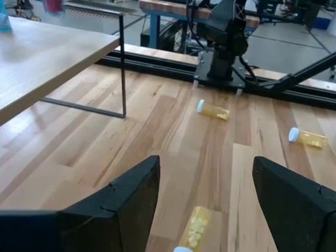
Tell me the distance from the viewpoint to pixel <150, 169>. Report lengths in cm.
That's 8.8 centimetres.
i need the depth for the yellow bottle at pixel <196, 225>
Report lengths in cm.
The depth is 26.4 centimetres.
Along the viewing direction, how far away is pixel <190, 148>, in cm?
Somewhere near 37.3 centimetres.
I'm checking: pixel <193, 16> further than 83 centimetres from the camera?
Yes
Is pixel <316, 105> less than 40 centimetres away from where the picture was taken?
No
